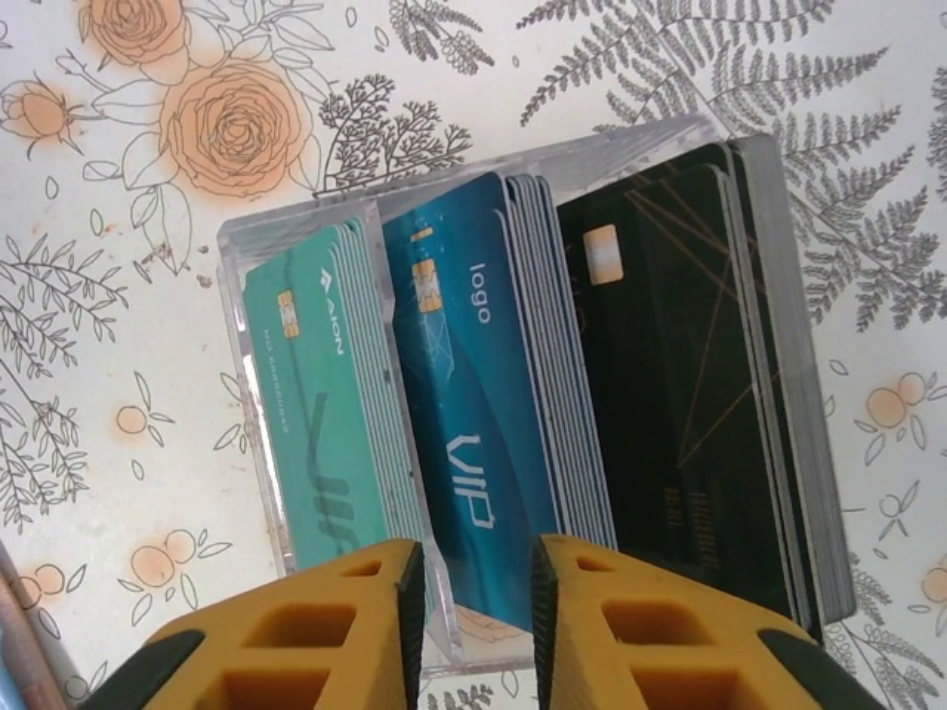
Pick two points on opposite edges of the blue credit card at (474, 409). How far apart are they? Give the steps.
Real size ≈ 8.9 cm
Edge pixels: (439, 198), (509, 621)
Apparent size = √((509 − 439)² + (621 − 198)²) = 429 px
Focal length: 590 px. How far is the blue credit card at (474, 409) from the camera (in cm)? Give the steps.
Depth = focal length × real size / apparent size = 590 × 8.9 / 429 = 12.2 cm
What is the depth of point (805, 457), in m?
0.098
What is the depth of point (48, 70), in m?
0.164
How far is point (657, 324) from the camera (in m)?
0.109
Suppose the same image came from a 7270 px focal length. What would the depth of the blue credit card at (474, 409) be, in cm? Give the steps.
Depth = focal length × real size / apparent size = 7270 × 8.9 / 429 = 150.8 cm
